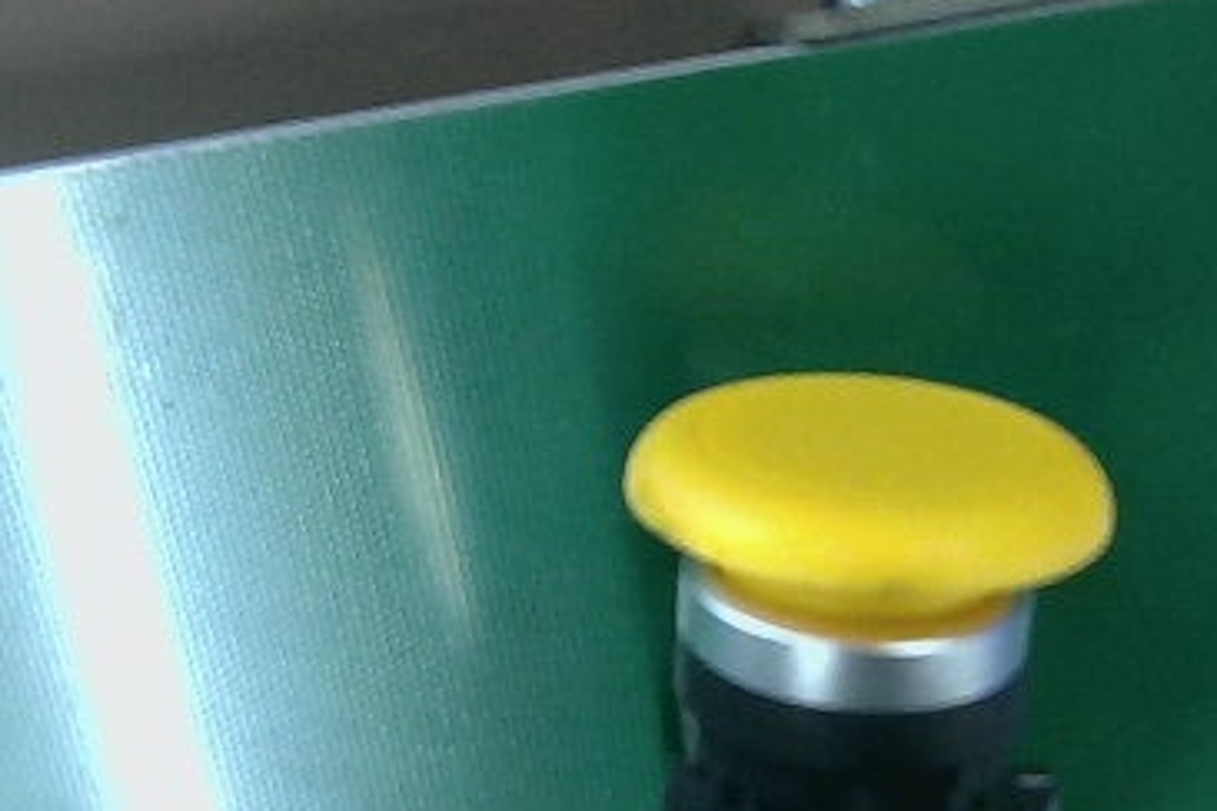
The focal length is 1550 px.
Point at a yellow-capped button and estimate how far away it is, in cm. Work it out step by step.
Location: (866, 506)
Opposite edges: (630, 503), (1112, 503)
Apparent size = 1112 - 630 = 482 px
Real size ≈ 4.2 cm
Depth = focal length * real size / apparent size = 1550 * 4.2 / 482 = 13.5 cm
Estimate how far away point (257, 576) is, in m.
0.165
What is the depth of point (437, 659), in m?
0.168
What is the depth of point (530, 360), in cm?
15.9
